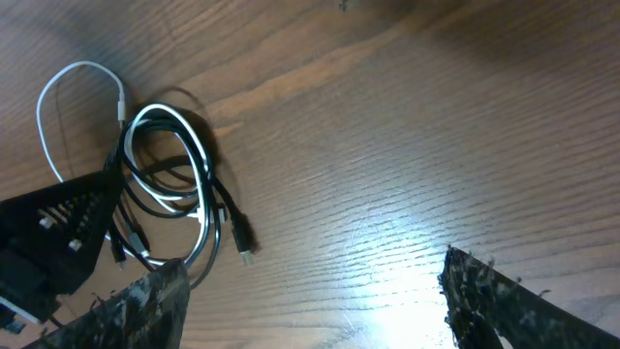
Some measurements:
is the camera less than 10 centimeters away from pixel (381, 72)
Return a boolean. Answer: False
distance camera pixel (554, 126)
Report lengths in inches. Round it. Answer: 7 inches.
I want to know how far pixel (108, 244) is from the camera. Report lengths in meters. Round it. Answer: 0.33 meters.
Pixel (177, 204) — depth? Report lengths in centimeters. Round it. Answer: 28 centimeters.
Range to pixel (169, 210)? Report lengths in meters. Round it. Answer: 0.29 meters.
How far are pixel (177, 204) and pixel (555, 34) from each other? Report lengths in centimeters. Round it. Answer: 29 centimeters.
